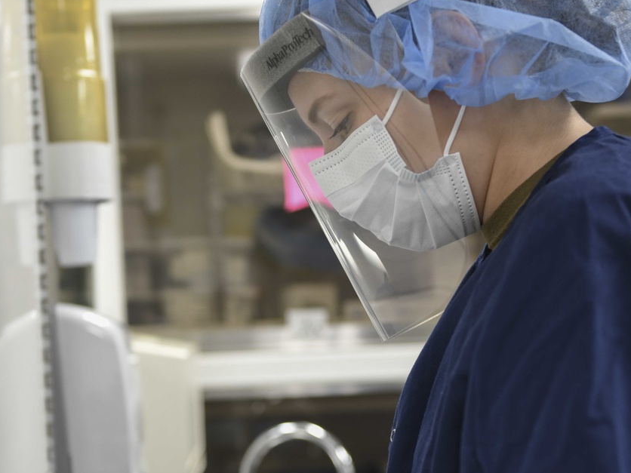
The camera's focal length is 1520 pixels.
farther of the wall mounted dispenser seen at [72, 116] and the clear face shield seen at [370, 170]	The wall mounted dispenser.
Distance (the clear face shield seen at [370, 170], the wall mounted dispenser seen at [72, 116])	53.9 centimeters.
